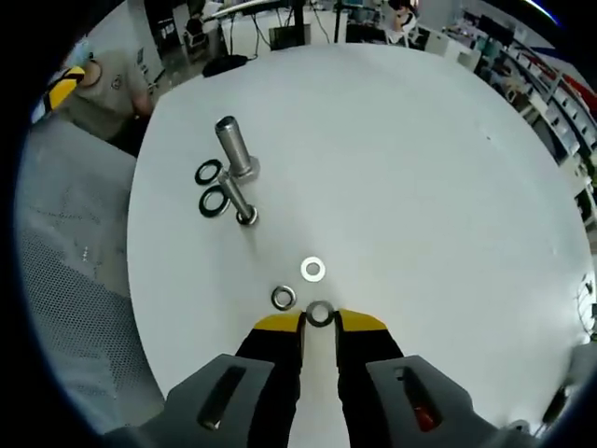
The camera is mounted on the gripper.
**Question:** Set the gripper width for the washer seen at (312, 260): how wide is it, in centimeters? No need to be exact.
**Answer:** approx. 2 cm

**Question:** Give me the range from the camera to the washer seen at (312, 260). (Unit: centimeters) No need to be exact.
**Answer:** approx. 15 cm

